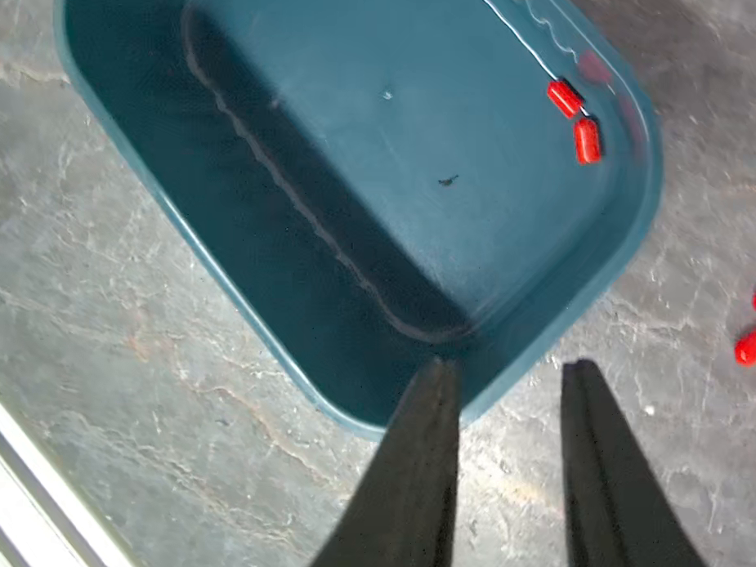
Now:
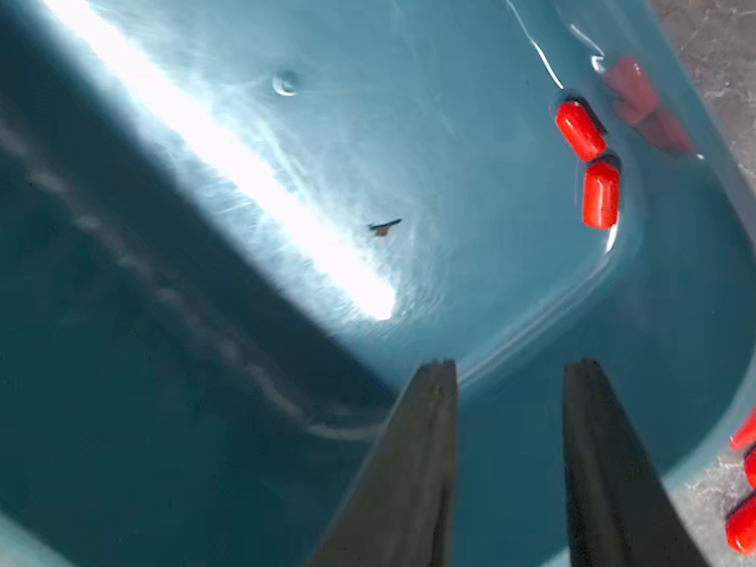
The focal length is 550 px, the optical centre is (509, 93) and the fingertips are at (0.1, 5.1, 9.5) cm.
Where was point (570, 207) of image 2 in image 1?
[567, 151]
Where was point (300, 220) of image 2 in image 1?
[396, 181]
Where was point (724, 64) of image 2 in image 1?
[660, 48]
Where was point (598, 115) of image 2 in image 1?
[578, 90]
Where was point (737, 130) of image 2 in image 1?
[682, 92]
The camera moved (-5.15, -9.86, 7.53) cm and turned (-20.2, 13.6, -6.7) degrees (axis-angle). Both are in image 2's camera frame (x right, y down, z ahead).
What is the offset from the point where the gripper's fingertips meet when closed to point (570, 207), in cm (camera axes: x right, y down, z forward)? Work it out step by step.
In image 1: (567, 151)
Lens distortion: small
Without the rotation = (567, 151) rotated by (20.2, -13.6, 6.7) degrees = (439, -48)
Shift in y = -48 - 207 = -255 px
Pixels from centre = -48 - 93 = -141 px
Depth = (focal length × move down - pixels from centre × move ahead) / shift = (550 × (-9.86) - (-141) × 7.53) / (-255) = (-5423 - (-1061.73)) / (-255) = -4361.27 / (-255) = 17.1 cm
Right of the camera ≈ 1.9 cm
Down from the camera ≈ 3.3 cm
From the fingertips = (right, down, depth) - fingertips = (1.9, 3.3, 17.1) - (0.1, 5.1, 9.5) = (1.8, -1.8, 7.6) cm
Between the fingers? no
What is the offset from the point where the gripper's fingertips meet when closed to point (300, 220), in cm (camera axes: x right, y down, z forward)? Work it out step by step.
In image 1: (396, 181)
Lens distortion: small
Without the rotation = (396, 181) rotated by (20.2, -13.6, 6.7) degrees = (248, -40)
Shift in y = -40 - 220 = -260 px
Pixels from centre = -40 - 93 = -133 px
Depth = (focal length × move down - pixels from centre × move ahead) / shift = (550 × (-9.86) - (-133) × 7.53) / (-260) = (-5423 - (-1001.49)) / (-260) = -4421.51 / (-260) = 17.0 cm
Right of the camera ≈ -6.5 cm
Down from the camera ≈ 3.7 cm
From the fingertips = (right, down, depth) - fingertips = (-6.5, 3.7, 17.0) - (0.1, 5.1, 9.5) = (-6.6, -1.4, 7.5) cm
Between the fingers? no
